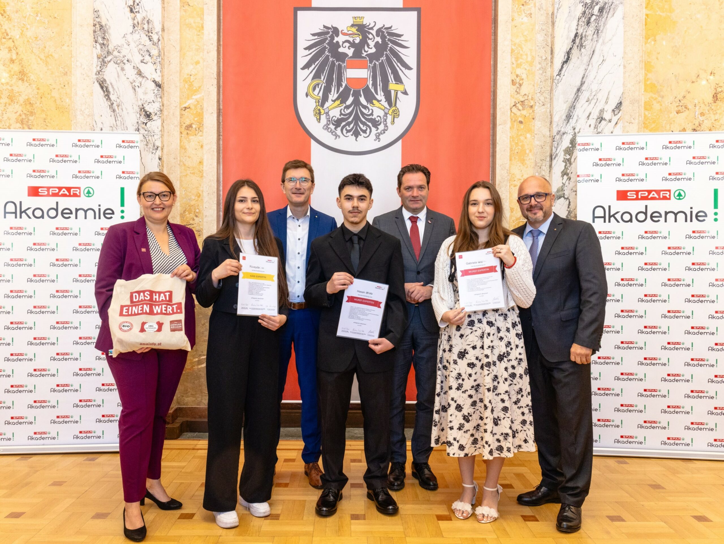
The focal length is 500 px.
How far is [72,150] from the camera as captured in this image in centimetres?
388

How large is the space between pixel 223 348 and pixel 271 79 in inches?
111

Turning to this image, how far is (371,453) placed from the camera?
9.39ft

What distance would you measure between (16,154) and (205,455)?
274cm

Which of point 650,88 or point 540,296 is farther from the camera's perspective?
point 650,88

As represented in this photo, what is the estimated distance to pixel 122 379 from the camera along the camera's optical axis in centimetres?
258

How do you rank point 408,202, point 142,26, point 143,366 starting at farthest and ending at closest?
1. point 142,26
2. point 408,202
3. point 143,366

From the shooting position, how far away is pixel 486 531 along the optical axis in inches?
105

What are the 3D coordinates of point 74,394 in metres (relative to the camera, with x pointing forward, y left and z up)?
(3.88, 2.24, -0.95)

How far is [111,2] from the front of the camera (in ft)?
13.9

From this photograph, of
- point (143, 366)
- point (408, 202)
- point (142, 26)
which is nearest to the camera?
point (143, 366)

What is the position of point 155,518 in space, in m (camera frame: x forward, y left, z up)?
(2.79, 1.16, -1.39)

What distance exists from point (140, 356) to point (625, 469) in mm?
3413

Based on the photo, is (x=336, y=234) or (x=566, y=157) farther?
(x=566, y=157)

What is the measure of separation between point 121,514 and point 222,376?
1.05m

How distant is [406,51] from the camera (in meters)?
4.50

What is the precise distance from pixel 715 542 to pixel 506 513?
1041 mm

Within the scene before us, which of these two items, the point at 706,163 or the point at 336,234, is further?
the point at 706,163

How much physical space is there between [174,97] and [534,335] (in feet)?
11.9

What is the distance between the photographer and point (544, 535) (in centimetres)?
264

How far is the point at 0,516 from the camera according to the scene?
2.80 m

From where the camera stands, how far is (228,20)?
176 inches

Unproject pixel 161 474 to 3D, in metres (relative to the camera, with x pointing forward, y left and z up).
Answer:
(3.28, 1.33, -1.34)
